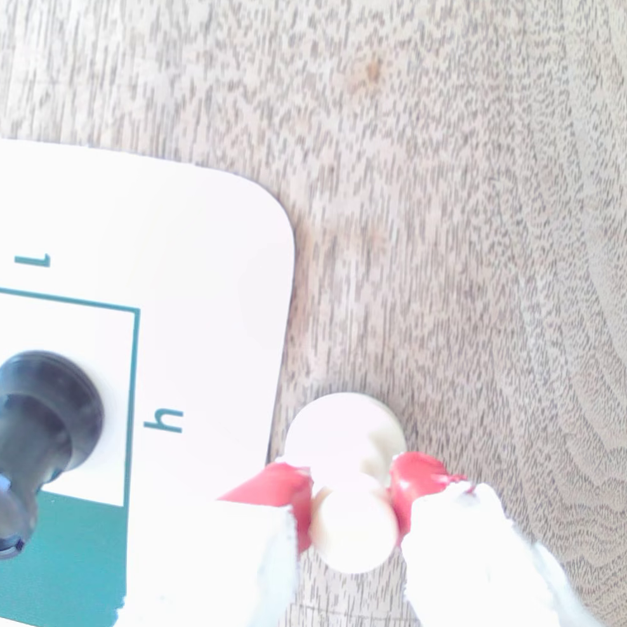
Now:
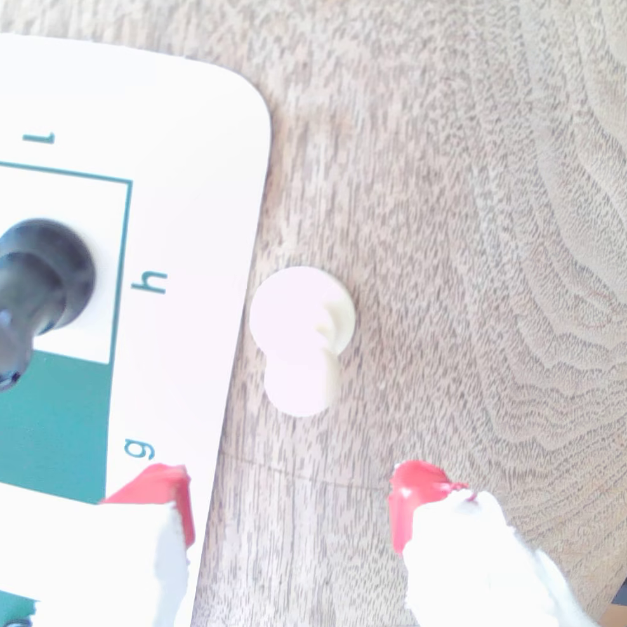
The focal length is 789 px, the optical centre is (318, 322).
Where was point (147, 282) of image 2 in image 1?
[161, 421]
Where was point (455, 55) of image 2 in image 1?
[500, 151]
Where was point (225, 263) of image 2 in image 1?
[248, 397]
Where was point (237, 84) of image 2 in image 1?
[254, 195]
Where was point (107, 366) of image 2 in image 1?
[122, 509]
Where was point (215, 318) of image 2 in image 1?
[239, 455]
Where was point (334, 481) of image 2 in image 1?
[370, 615]
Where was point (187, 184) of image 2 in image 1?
[201, 312]
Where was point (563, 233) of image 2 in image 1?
[616, 343]
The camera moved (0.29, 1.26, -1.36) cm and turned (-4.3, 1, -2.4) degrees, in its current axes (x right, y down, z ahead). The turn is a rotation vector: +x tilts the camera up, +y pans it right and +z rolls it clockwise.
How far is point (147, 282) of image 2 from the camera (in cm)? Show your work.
In image 1: (161, 421)
Lens distortion: small
Corrected for the turn = (161, 421) rotated by (4.3, -1, 2.4) degrees = (145, 355)
Disparity in y = 355 - 282 = 73 px
Pixels from centre = 355 - 322 = 33 px
Depth = (focal length * move down - pixels from centre * move ahead) / disparity = (789 * 1.26 - 33 * (-1.36)) / 73 = (994.14 - (-44.88)) / 73 = 1039.02 / 73 = 14.2 cm
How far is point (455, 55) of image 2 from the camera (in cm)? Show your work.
In image 1: (500, 151)
Lens distortion: too large to triangulate
Depth ≈ 12.3 cm
